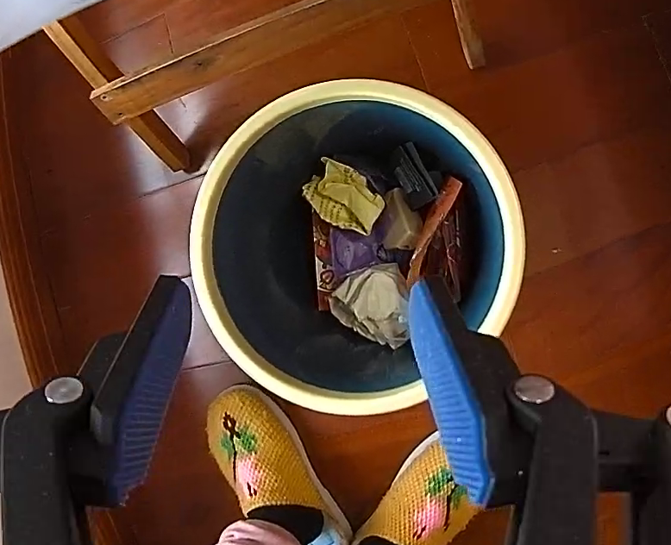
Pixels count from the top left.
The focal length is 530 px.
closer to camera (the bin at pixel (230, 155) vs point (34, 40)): the bin at pixel (230, 155)
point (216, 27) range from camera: 23.8 in
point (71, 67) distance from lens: 25.9 in
